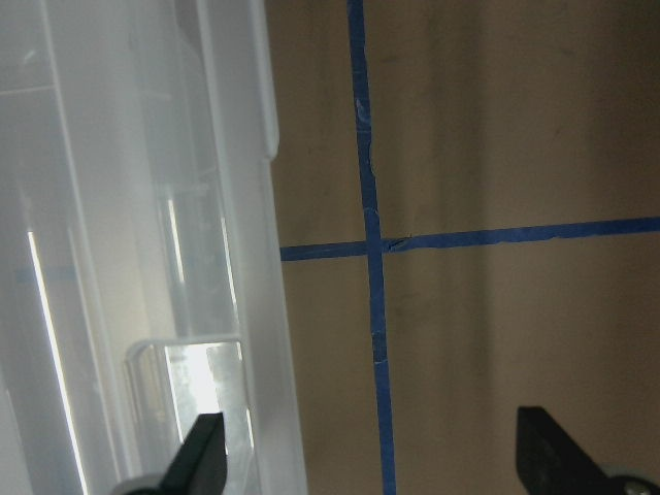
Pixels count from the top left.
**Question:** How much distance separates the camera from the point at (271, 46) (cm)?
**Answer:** 30.1 cm

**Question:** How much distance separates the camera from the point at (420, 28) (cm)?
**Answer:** 29.8 cm

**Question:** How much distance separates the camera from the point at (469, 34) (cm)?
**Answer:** 29.8 cm

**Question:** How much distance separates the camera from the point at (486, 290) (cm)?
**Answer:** 33.1 cm

